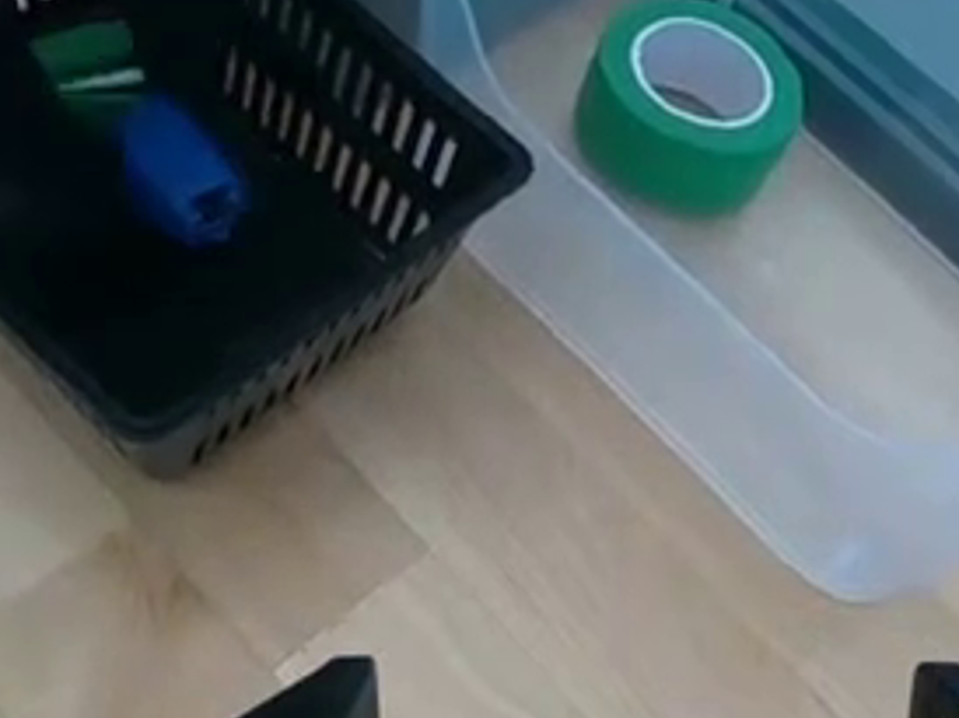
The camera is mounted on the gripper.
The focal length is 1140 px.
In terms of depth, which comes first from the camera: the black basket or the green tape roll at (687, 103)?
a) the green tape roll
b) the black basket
b)
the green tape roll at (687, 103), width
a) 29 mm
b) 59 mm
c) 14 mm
b)
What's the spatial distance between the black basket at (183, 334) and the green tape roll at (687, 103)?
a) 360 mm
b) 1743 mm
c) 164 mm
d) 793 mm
c)
